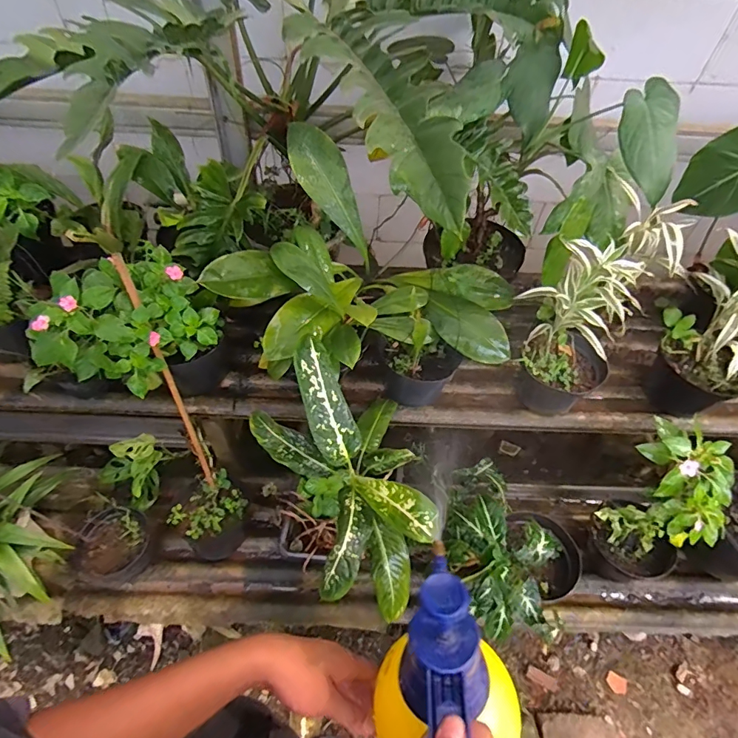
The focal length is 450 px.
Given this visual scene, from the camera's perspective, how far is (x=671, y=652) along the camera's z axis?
53.70 inches

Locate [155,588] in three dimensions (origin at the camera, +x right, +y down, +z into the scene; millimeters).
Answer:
(-485, 498, 1016)

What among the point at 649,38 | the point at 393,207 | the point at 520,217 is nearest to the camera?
the point at 520,217

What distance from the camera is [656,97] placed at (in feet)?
2.270

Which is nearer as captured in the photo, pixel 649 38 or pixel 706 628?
pixel 706 628

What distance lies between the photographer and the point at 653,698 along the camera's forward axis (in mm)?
1293

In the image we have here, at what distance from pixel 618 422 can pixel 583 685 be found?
881 mm

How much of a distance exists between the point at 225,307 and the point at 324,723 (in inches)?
45.39

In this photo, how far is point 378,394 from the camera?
103.4cm

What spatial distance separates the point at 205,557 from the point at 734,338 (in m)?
1.231

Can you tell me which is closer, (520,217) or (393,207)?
(520,217)

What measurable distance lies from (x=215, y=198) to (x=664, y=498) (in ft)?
3.492

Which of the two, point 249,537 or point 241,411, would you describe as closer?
point 241,411

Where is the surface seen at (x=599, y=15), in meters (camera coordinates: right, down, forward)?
(0.614, -0.942, 1.192)

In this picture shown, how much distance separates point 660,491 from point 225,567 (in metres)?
0.937

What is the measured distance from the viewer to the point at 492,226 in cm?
109.1

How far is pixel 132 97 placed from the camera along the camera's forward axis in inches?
40.70

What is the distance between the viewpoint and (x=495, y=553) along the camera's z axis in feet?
2.684

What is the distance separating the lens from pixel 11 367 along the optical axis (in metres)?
1.029

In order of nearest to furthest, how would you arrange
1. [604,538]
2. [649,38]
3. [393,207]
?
[604,538], [649,38], [393,207]

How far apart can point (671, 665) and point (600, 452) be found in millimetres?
715

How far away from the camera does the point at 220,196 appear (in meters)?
0.918

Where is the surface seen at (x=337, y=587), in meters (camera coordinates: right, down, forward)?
(-0.048, 0.335, 0.686)
